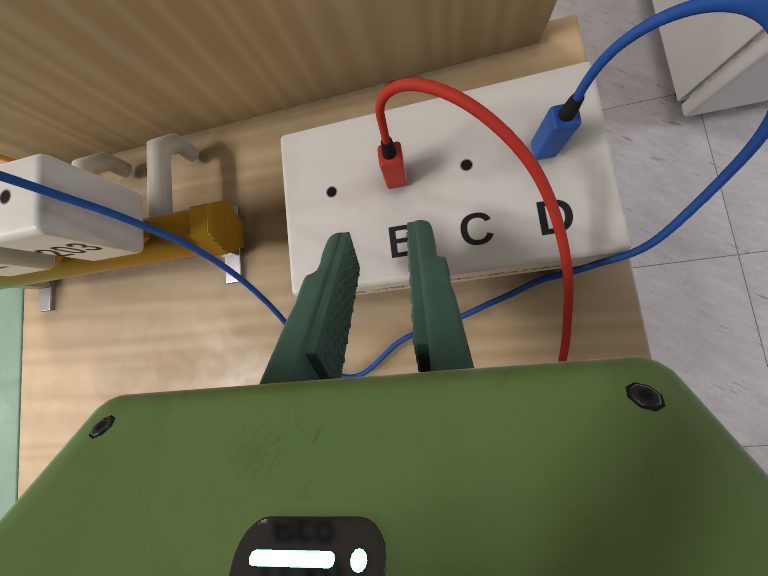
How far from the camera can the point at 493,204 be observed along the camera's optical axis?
0.16 metres

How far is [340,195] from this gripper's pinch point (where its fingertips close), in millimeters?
53

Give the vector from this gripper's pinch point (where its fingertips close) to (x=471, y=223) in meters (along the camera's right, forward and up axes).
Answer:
(0.052, 0.017, 0.009)

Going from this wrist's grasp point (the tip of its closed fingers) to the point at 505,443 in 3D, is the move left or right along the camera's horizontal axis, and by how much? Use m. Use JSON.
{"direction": "right", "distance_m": 0.017}

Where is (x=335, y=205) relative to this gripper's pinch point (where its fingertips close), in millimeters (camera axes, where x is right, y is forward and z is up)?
(-31, 33, 25)

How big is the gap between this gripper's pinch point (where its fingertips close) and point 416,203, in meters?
0.04

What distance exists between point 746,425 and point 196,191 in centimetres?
153.9

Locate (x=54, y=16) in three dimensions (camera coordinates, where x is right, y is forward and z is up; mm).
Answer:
(-195, 160, 161)

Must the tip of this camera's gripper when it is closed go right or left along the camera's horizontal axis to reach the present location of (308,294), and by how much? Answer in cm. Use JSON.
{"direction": "left", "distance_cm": 2.6}

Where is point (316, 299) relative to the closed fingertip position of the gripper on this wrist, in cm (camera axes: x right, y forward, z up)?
(-2.2, -5.2, -3.3)

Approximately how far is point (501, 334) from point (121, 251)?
0.26 metres

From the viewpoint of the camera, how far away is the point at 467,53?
0.699 ft

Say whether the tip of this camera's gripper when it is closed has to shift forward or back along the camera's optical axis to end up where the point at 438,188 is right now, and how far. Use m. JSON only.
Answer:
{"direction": "forward", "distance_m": 0.022}

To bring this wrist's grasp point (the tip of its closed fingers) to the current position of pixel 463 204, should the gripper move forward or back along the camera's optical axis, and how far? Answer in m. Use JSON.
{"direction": "forward", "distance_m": 0.019}

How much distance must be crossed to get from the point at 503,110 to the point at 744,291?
132.4 centimetres

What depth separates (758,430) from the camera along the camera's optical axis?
84.4cm

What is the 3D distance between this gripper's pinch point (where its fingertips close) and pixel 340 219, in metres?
0.04

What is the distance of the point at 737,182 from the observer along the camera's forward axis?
0.91m

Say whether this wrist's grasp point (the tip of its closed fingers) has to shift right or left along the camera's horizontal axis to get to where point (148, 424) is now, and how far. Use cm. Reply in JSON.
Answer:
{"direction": "left", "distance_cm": 4.4}

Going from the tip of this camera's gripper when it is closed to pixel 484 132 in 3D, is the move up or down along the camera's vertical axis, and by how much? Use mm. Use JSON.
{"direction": "up", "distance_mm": 65}
